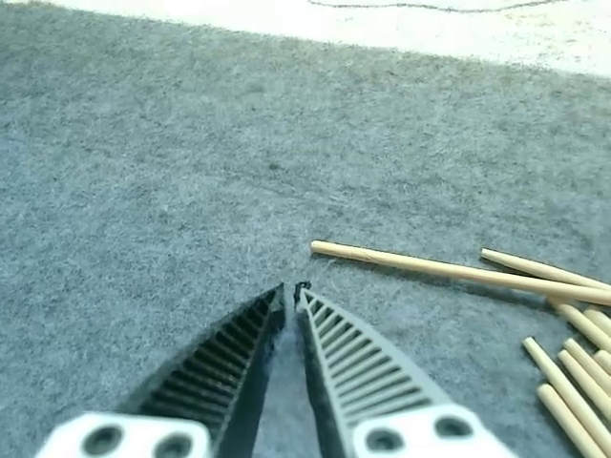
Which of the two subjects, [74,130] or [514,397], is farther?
[74,130]

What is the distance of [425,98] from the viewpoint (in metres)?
0.241

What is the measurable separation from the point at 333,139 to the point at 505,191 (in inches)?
3.56

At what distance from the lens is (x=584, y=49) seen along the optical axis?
0.241m

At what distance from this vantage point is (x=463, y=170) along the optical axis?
212 millimetres

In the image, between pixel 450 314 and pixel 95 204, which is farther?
pixel 95 204

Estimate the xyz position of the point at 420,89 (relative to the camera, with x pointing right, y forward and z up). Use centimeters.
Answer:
(6.6, 24.5, 7.9)

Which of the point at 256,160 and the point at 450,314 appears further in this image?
the point at 256,160

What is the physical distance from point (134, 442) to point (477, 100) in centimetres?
22.8

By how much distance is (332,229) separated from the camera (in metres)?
0.207

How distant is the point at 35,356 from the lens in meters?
0.199

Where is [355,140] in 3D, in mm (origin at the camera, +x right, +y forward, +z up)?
(28, 233, 47)

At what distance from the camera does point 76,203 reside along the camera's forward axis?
243 mm

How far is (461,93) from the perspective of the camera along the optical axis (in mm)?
238

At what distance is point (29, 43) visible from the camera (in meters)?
0.337

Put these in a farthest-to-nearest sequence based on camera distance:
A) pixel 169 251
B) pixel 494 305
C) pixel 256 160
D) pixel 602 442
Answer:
pixel 256 160 → pixel 169 251 → pixel 494 305 → pixel 602 442

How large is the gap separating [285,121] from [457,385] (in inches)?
6.42

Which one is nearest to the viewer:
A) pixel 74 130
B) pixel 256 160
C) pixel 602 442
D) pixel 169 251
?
pixel 602 442

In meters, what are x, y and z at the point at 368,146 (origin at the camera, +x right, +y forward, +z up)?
(0.034, 0.229, 0.044)

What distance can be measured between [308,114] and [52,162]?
0.159 metres

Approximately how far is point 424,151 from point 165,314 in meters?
0.150

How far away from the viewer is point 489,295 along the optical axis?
0.178 metres

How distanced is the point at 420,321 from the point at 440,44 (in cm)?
17.5
